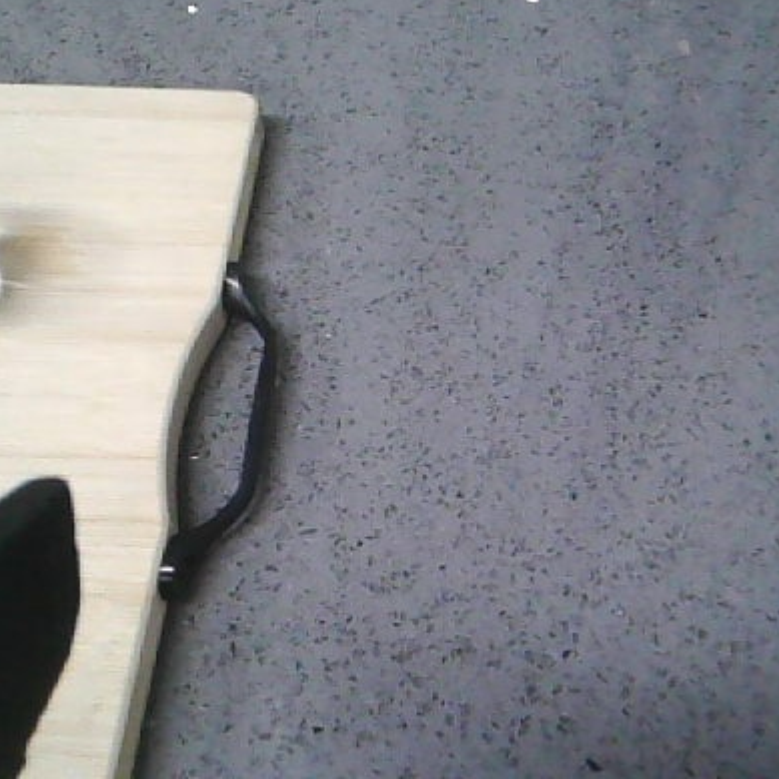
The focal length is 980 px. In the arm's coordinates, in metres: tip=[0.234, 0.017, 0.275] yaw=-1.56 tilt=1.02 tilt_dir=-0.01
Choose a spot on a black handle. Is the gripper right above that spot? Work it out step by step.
Black handle: at (189, 547)
Spot straight below the gripper: below the picture
Offset right in the picture ≈ -0.070 m
Offset up in the picture ≈ 0.066 m
Picture right, in the arm's axes = (cos(yaw), sin(yaw)) = (cos(-1.56), sin(-1.56)) = (0.011, -1.000)
Picture up, in the arm's axes = (-sin(yaw), cos(yaw)) = (1.000, 0.011)
Move = offset right × picture right + offset up × picture up = -0.070 × (0.011, -1.000) + 0.066 × (1.000, 0.011) = (0.065, 0.071) m
Target = tip + move = (0.234, 0.017) + (0.065, 0.071) = (0.299, 0.088) m
Length of the move = √(0.065² + 0.071²) = 0.096 m
Lined up (within 0.02 m)? 0.096 ≥ 0.02, so no
